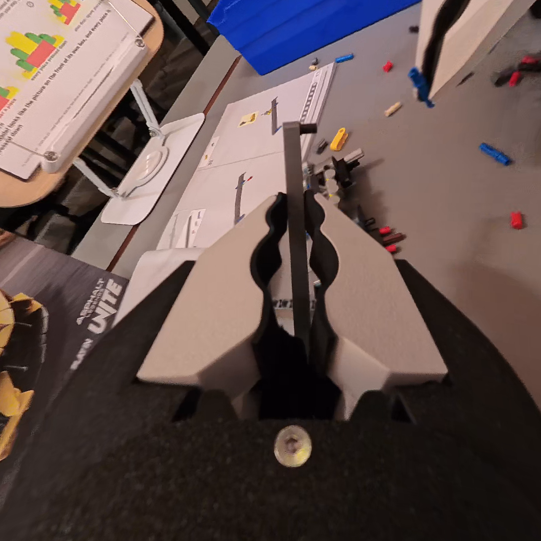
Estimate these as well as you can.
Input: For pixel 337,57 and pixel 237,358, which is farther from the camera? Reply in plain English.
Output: Pixel 337,57 is deeper.
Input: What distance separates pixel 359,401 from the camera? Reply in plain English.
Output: Approximately 6.1 centimetres.
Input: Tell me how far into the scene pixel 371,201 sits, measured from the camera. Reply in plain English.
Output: It's 23.6 centimetres away.
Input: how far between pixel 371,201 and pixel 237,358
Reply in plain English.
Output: Straight line: 20.2 centimetres.
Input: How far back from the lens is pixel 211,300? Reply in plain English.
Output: Pixel 211,300 sits about 8.5 centimetres away.
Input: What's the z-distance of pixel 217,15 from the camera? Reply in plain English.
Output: Somewhere near 39.6 centimetres.
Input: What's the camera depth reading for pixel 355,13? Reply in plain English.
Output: The camera is 32.6 centimetres from pixel 355,13.
